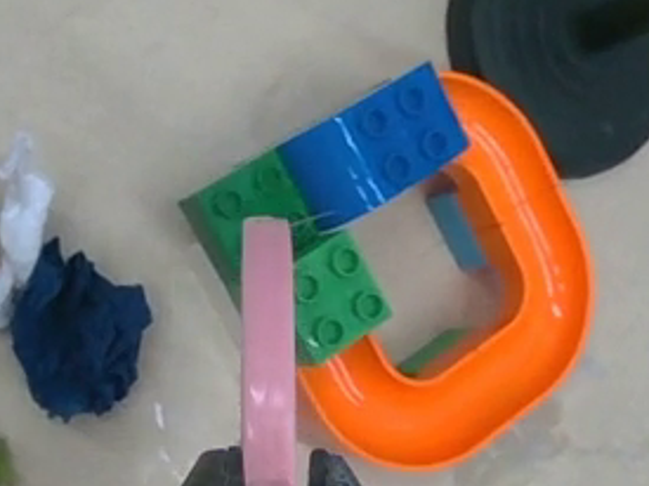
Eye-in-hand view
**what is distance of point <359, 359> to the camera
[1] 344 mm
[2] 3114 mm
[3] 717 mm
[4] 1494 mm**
[1] 344 mm

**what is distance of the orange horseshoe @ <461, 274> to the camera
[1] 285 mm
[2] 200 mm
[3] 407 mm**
[3] 407 mm

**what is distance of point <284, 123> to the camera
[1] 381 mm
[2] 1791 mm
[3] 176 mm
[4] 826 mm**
[1] 381 mm

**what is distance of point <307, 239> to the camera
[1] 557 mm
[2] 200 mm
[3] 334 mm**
[3] 334 mm

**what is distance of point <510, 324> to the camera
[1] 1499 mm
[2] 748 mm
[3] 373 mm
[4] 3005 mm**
[3] 373 mm

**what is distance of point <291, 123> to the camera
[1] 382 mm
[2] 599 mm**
[1] 382 mm

